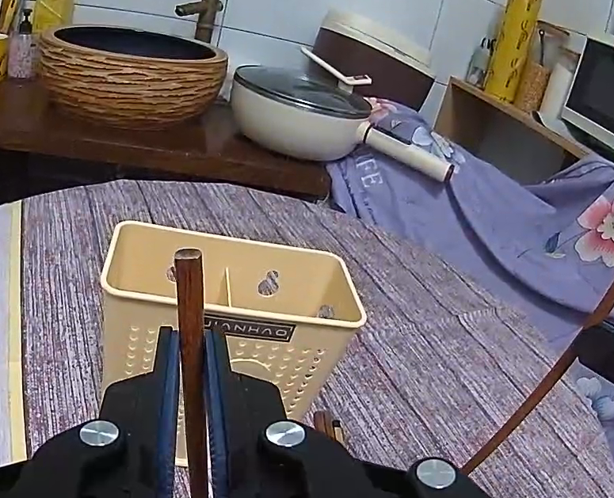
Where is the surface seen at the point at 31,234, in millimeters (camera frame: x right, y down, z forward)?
(-291, -12, 457)

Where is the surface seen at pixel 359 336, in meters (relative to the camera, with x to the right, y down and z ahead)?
(0.057, 0.092, 0.509)

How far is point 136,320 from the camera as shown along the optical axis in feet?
0.763

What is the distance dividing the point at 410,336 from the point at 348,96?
0.570m

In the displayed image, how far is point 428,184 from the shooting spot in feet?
2.968

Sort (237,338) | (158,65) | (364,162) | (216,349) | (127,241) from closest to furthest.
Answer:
(216,349), (237,338), (127,241), (158,65), (364,162)

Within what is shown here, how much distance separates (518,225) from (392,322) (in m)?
0.495

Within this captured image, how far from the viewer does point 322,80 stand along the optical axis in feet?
3.312

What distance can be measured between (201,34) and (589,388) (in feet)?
3.549

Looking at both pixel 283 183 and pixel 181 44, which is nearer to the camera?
pixel 283 183

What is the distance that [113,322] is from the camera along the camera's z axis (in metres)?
0.233

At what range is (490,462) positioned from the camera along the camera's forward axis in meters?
0.400

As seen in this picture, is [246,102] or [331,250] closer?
[331,250]

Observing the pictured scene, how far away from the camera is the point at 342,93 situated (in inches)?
37.33

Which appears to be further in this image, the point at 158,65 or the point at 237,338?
the point at 158,65

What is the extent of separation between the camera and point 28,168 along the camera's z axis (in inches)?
35.62

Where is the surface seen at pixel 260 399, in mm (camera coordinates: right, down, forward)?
(-8, 30, 93)

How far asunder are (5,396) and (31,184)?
2.584 ft

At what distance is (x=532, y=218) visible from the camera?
2.985 ft

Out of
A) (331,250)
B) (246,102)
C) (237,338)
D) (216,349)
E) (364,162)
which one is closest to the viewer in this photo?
(216,349)

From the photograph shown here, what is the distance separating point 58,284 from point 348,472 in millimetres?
425

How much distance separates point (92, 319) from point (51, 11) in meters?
0.890

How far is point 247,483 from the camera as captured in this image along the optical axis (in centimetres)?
7.1
